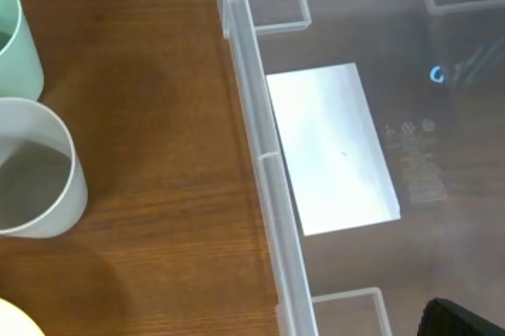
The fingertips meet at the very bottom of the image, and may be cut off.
(1) How much lateral travel brings the tool tip in line with the container at <453, 21> in inches? Number only. Positive means right.
Solution: 8.0
(2) distance from camera to the container at <453, 21> in inches? Number only.
Solution: 14.7
(3) Which direction, up or down in its own view, must the hand go to point right at the container at <453, 21>?
Solution: up
